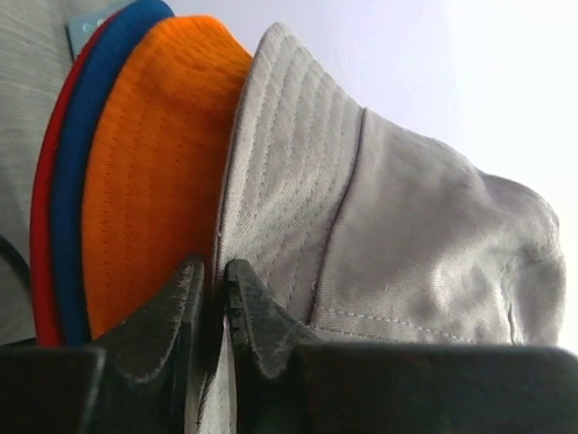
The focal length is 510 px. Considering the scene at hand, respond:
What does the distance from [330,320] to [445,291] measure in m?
0.046

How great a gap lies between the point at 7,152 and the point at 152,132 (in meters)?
0.196

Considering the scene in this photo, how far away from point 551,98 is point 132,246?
84.1 cm

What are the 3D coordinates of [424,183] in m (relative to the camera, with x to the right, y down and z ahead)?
(0.052, -0.013, 0.204)

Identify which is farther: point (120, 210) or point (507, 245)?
point (507, 245)

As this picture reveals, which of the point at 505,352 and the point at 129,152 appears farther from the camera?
the point at 129,152

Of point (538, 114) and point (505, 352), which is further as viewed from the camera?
point (538, 114)

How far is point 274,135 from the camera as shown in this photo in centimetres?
17.2

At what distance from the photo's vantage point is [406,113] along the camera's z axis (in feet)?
2.710

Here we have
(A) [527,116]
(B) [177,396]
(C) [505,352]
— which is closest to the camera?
(C) [505,352]

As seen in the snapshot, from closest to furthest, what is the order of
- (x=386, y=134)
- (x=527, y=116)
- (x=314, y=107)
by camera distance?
(x=314, y=107), (x=386, y=134), (x=527, y=116)

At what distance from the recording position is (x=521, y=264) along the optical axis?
0.213 meters

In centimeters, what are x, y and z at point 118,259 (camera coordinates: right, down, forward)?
(-5.6, 1.4, 15.9)

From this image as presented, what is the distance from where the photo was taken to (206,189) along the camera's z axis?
164 mm

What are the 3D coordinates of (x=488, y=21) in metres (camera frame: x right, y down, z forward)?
(0.305, -0.302, 0.818)

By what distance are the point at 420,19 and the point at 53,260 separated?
2.544 ft

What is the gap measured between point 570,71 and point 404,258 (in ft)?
2.608

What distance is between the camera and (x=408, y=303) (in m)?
0.182

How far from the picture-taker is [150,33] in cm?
18.5

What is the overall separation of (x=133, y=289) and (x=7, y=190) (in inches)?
7.69

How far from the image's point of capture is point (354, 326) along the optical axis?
174 millimetres

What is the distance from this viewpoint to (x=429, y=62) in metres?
0.819

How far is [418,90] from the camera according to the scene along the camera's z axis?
0.823 metres
